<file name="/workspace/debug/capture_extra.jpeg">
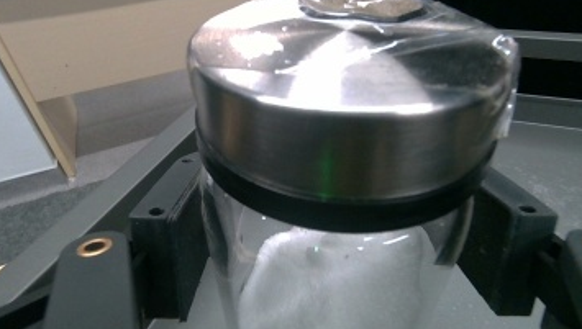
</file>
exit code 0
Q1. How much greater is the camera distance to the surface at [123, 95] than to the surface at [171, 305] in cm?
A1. Around 172.4 centimeters.

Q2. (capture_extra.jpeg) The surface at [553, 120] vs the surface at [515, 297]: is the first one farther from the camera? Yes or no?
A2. Yes.

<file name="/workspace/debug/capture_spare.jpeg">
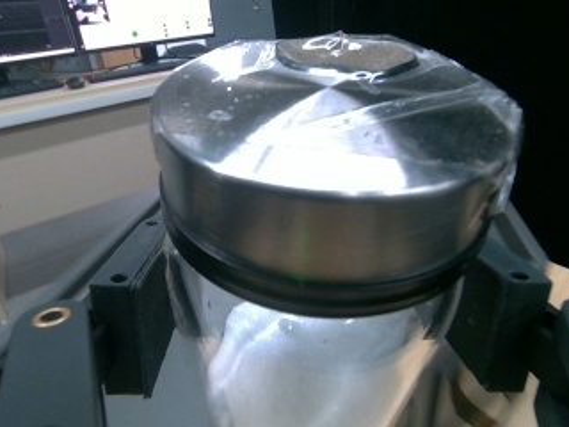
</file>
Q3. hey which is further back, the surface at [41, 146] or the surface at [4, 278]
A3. The surface at [4, 278].

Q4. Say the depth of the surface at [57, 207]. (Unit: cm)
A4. Around 135.6 centimeters.

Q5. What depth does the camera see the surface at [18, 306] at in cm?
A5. Around 138.6 centimeters.

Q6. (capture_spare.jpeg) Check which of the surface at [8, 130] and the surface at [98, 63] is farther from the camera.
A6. The surface at [98, 63].

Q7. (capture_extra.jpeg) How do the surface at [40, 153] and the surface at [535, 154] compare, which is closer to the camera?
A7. The surface at [535, 154].

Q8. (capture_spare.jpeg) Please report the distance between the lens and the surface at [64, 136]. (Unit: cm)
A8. Around 128.5 centimeters.

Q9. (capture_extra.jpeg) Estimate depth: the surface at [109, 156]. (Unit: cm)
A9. Around 144.3 centimeters.

